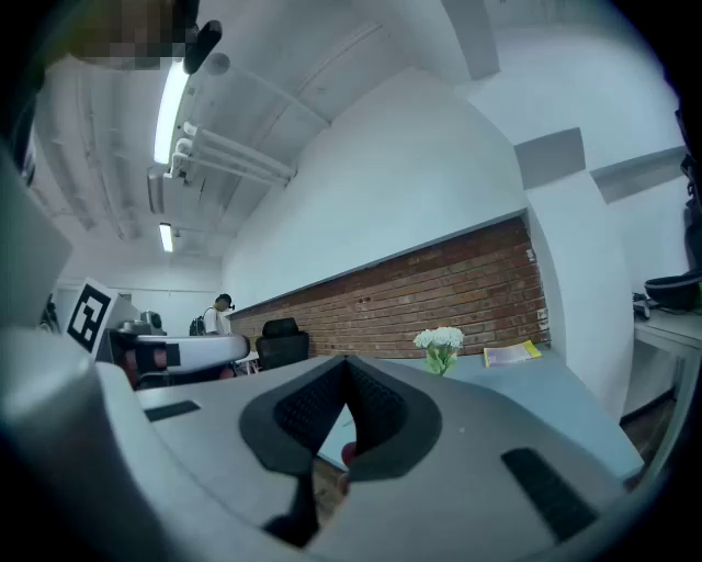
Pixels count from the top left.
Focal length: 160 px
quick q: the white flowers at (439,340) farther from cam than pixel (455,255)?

Nope.

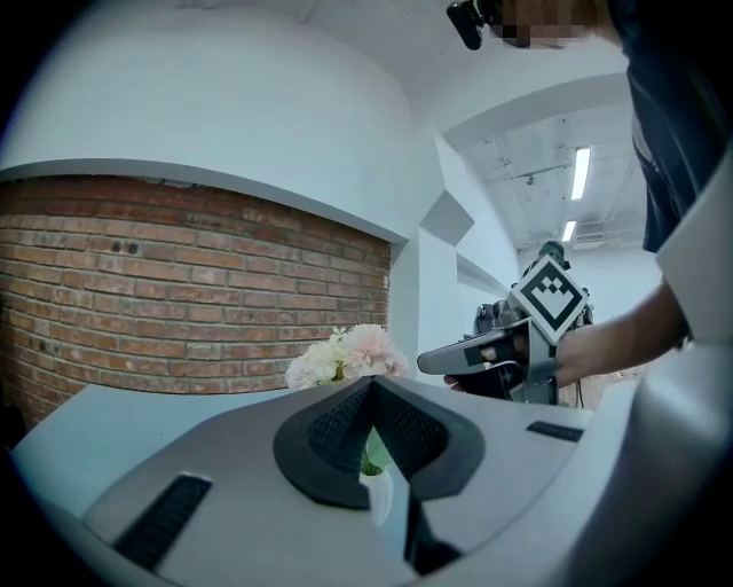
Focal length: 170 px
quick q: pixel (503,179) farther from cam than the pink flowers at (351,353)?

Yep.

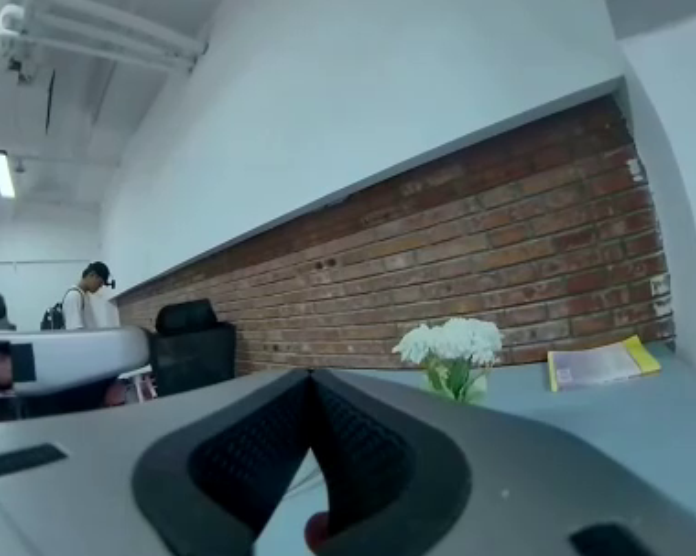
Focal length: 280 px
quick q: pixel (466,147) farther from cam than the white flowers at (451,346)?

Yep.

